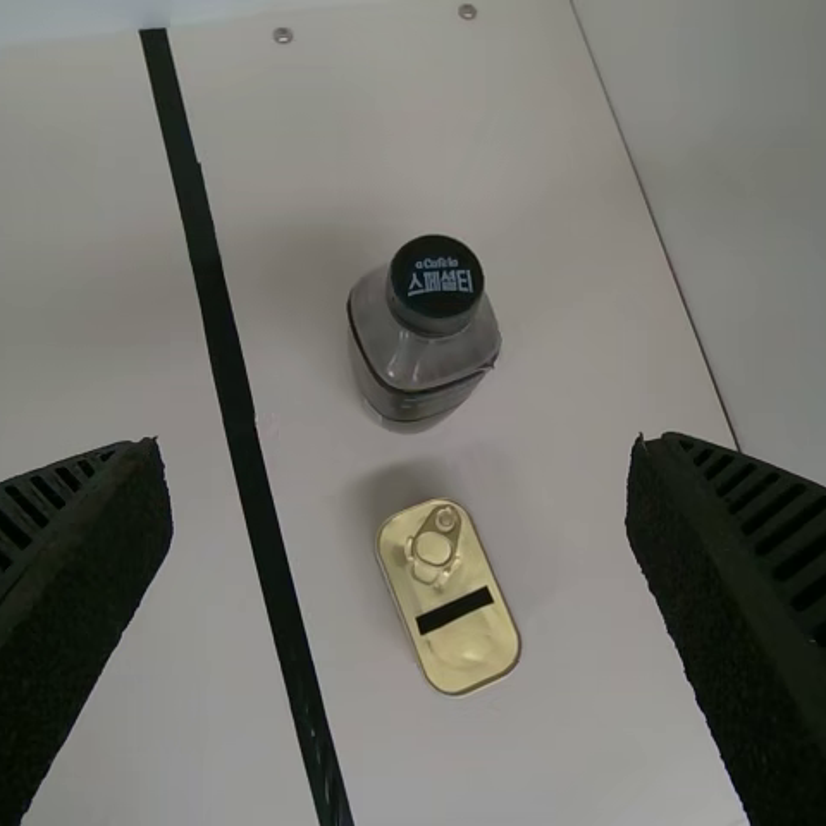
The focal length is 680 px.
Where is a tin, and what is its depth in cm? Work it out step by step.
Location: (449, 594)
Edges: (412, 506), (483, 685)
Size in the image = √((483 - 412)² + (685 - 506)²) = 193 px
True size ≈ 10.0 cm
Depth = focal length × true size / size in the image = 680 × 10.0 / 193 = 35.2 cm
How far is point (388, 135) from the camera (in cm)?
47.6
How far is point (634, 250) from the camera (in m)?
0.48
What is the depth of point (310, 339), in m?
0.43
